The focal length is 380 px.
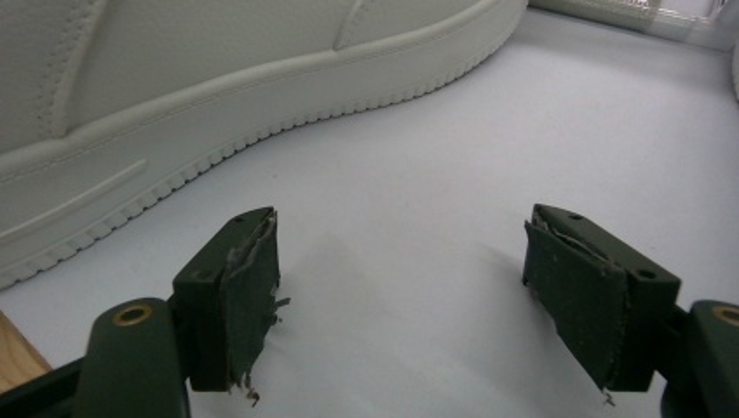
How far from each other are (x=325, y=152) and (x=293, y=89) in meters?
0.025

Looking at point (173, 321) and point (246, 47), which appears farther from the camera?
point (246, 47)

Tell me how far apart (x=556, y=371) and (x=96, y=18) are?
0.133m

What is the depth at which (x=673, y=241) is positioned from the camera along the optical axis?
4.47 inches

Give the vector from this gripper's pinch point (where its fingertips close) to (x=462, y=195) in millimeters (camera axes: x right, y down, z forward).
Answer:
(23, -11, 14)

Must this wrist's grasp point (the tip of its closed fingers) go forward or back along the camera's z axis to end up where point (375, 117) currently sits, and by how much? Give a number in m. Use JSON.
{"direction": "forward", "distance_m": 0.041}

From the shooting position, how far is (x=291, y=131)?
0.487 ft

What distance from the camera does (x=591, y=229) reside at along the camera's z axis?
0.250 feet

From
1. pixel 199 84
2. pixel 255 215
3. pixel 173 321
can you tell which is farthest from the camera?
pixel 199 84

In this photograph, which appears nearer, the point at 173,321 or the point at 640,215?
the point at 173,321

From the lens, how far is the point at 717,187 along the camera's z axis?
0.414 feet

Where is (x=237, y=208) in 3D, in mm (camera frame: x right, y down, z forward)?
(-43, 0, 126)

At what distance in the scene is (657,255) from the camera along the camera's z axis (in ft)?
0.363

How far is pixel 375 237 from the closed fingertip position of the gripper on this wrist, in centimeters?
0.9

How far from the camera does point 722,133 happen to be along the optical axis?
14.3 cm

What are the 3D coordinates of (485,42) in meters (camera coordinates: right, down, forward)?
(0.051, -0.073, 0.166)

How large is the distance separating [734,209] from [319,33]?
0.471 feet

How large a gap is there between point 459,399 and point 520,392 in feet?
0.048

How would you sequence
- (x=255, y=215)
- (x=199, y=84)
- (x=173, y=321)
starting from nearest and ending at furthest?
(x=173, y=321)
(x=255, y=215)
(x=199, y=84)

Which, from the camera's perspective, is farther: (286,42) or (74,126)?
(286,42)

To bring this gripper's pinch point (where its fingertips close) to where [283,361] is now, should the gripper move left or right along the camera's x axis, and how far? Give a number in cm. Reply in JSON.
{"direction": "left", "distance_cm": 3.0}

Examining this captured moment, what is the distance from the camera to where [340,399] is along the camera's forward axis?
89 millimetres

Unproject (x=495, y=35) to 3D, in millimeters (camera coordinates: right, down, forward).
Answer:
(57, -77, 169)

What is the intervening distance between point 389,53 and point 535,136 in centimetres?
6.4

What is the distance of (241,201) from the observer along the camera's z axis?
12.8 centimetres

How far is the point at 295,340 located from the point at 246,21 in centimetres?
8.8

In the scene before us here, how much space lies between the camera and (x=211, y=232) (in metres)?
0.118
